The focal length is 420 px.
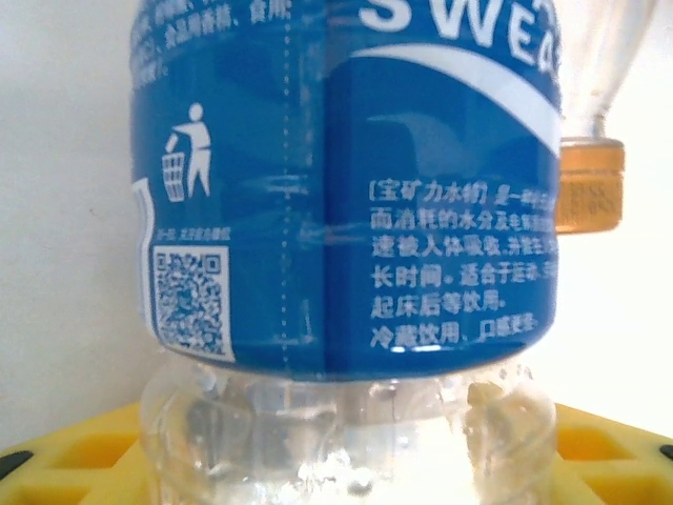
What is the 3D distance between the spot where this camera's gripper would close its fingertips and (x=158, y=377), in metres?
0.041

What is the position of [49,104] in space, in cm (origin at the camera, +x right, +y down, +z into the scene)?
(-6.0, -3.1, 8.6)

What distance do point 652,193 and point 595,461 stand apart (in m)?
0.134

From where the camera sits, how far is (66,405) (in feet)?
0.280

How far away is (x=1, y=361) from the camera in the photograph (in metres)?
0.082

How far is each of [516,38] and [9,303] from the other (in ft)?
0.342

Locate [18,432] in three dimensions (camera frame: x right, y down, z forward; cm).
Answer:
(-6.4, 3.6, 8.2)

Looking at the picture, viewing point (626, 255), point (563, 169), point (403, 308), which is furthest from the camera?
point (626, 255)

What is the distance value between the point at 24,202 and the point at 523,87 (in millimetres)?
96

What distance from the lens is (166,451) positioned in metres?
0.063

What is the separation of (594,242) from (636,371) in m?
0.050

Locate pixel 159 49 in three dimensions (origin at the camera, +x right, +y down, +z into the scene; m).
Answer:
(-0.027, -0.031, 0.062)

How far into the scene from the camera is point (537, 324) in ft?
0.220

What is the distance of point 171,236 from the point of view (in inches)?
2.42

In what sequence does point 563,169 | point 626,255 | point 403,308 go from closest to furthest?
point 403,308
point 563,169
point 626,255

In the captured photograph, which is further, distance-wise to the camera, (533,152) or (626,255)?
(626,255)

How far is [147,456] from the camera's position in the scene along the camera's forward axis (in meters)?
0.065

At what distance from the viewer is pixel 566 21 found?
0.135 metres

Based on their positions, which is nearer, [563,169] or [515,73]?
[515,73]

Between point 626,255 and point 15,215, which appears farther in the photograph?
point 626,255

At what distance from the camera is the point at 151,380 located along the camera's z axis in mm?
89

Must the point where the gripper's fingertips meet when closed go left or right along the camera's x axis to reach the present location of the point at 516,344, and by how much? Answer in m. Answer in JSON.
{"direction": "right", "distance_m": 0.026}

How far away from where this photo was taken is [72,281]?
0.086 metres

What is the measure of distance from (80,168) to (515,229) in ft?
0.284

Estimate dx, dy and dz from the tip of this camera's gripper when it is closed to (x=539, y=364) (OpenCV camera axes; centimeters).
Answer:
(6.3, 0.1, 3.7)

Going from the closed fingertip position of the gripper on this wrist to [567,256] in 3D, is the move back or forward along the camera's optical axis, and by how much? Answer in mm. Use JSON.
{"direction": "forward", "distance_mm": 43}

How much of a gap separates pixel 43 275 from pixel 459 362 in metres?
0.083
